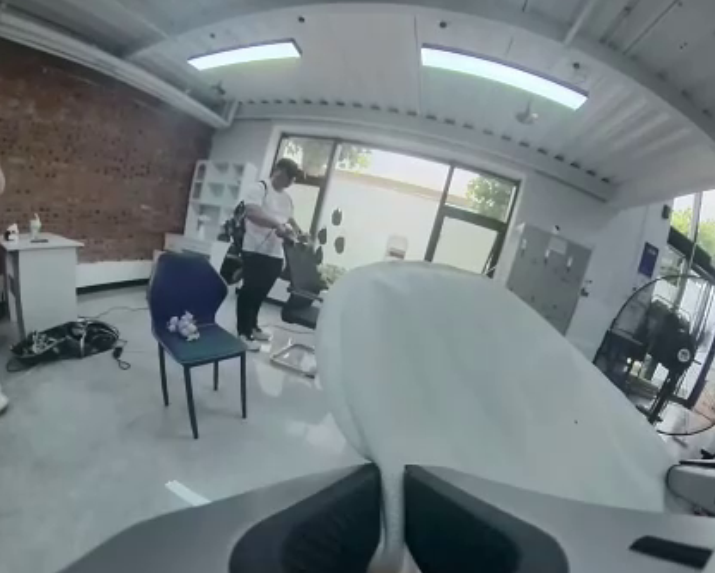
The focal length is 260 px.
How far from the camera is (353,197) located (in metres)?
4.73

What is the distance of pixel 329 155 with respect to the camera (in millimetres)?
4736

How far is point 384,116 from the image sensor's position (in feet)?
12.92

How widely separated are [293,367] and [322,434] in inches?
40.02

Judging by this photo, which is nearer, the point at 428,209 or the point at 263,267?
the point at 263,267

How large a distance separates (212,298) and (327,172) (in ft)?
12.02

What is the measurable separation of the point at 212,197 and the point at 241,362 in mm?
4172

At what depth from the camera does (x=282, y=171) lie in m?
2.55

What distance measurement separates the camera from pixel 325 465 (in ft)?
4.50

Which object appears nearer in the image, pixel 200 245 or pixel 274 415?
pixel 274 415

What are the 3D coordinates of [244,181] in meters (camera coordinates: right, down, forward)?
(-1.959, -1.858, 4.439)

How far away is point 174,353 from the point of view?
1338 mm

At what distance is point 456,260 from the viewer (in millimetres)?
4392

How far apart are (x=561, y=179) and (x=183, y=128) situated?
6412 mm

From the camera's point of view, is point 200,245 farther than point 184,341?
Yes

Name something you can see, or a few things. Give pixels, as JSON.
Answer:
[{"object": "cushion", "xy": [495, 375]}]

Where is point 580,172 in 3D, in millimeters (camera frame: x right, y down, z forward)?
(3380, -1958, 3215)

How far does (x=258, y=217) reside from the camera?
2438 mm
